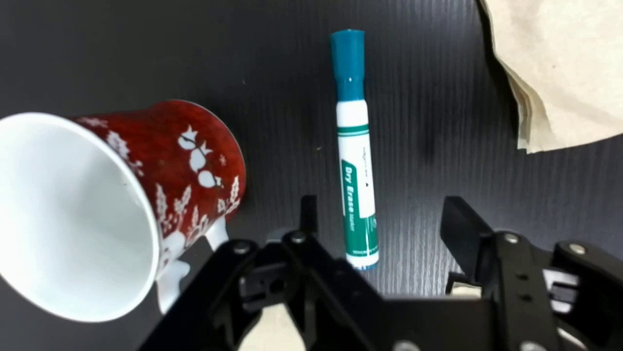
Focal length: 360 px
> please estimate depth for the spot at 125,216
198 millimeters
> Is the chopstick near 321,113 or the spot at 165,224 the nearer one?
This image doesn't seem to have a chopstick in it.
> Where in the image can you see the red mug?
194,146
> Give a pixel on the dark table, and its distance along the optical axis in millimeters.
282,64, 209 millimeters
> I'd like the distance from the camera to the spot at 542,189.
198 millimeters
